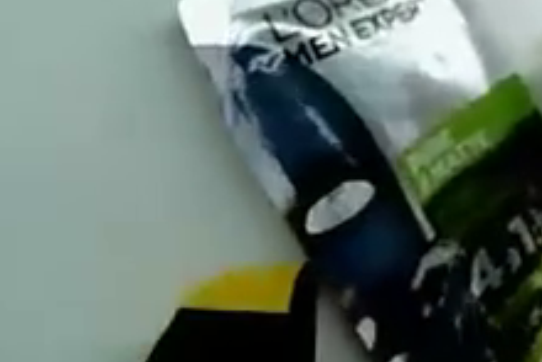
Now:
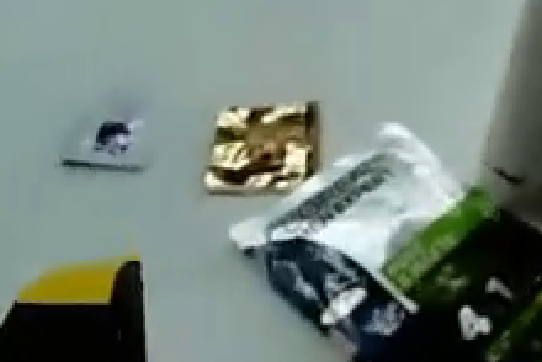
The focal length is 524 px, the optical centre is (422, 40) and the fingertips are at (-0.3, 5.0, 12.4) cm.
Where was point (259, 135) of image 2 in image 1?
out of view
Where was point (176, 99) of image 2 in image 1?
out of view
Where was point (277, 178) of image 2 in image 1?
out of view
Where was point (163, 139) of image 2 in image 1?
out of view
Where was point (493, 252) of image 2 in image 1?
[523, 178]
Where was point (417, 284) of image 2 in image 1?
[438, 197]
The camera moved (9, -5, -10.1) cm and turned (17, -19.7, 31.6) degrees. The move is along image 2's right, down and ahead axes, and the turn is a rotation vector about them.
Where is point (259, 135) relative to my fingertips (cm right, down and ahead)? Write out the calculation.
In image 1: out of view, so can't triangulate
Estimated depth ≈ 28.7 cm
Right of the camera ≈ -9.4 cm
Down from the camera ≈ 5.5 cm
Offset = (right, down, depth) - fingertips = (-9.4, 5.5, 28.7) - (-0.3, 5.0, 12.4) = (-9.1, 0.5, 16.3) cm
If I closed now, would that point be between the fingertips? no
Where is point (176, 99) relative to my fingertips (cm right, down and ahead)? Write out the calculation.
In image 1: out of view, so can't triangulate
Estimated depth ≈ 30.0 cm
Right of the camera ≈ -15.4 cm
Down from the camera ≈ 3.7 cm
Offset = (right, down, depth) - fingertips = (-15.4, 3.7, 30.0) - (-0.3, 5.0, 12.4) = (-15.1, -1.3, 17.6) cm
If I closed now, would that point be between the fingertips? no
